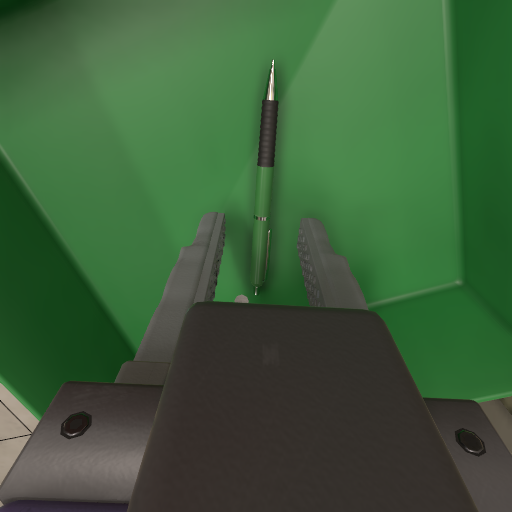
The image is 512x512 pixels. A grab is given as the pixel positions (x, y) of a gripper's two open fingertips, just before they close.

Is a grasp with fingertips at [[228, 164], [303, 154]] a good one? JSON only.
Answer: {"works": true}

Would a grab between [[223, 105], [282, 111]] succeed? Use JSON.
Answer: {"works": false, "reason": "off_balance"}

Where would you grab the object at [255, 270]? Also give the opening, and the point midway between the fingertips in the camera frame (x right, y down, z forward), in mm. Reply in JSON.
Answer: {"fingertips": [[236, 194], [289, 196]], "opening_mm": 32, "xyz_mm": [4, -37, 197]}

